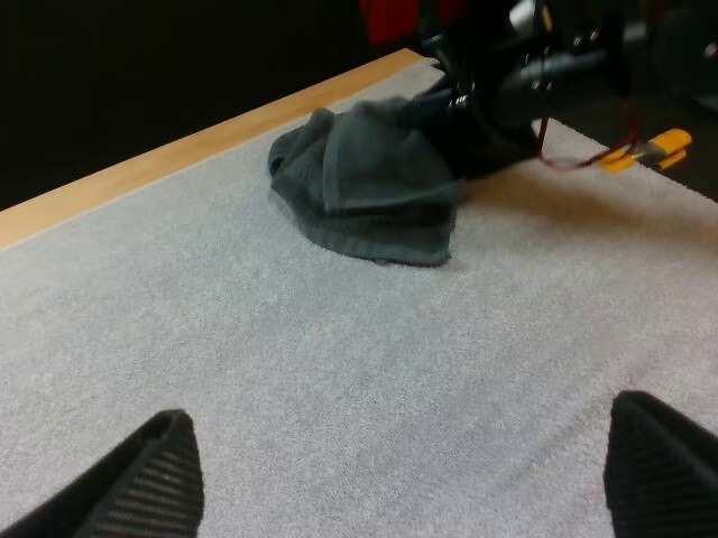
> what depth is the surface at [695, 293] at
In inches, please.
22.6 in
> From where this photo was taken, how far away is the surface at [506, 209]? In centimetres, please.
64.7 cm
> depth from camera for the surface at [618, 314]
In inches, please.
21.8 in
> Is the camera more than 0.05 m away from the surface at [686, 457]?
Yes
